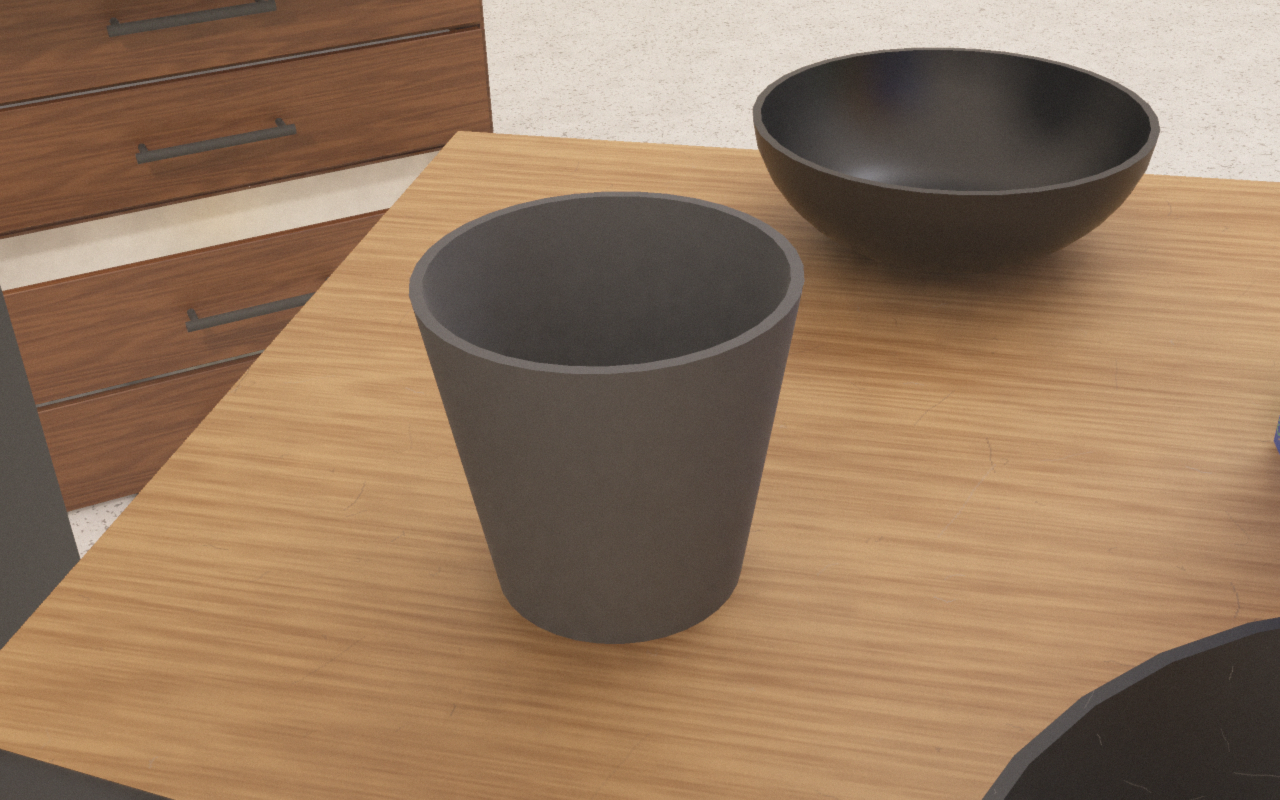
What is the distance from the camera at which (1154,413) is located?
429mm

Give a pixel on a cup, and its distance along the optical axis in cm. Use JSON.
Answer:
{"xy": [620, 449], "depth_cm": 30.9}

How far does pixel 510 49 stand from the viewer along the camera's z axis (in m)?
2.74

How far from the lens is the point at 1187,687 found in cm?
27.6

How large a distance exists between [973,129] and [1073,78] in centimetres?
4.2

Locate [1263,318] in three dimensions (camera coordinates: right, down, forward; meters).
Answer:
(0.202, -0.026, 0.475)

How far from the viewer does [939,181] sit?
0.56 metres

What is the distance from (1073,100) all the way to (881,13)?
2.42 metres

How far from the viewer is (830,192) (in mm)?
472

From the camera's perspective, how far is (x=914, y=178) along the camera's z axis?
0.56 m

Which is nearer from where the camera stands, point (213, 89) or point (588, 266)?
point (588, 266)

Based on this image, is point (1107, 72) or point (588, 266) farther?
point (1107, 72)

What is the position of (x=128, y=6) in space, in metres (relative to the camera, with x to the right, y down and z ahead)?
(-0.500, -0.385, 1.433)

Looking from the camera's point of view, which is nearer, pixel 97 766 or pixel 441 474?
pixel 97 766

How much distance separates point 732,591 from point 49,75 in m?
1.28

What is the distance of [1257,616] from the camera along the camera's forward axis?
1.157ft

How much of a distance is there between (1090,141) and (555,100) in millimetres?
2039

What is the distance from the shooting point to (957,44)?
2693 millimetres
